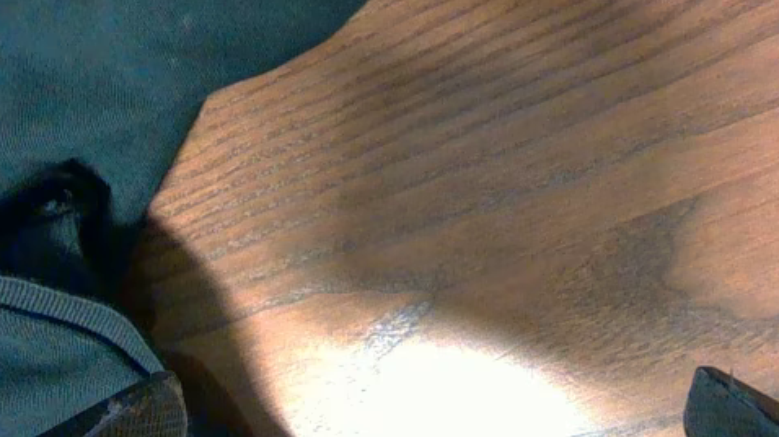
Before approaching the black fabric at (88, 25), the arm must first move 4.3 in left and 2.3 in up.
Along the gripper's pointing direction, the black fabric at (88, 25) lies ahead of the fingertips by 4.1 in.
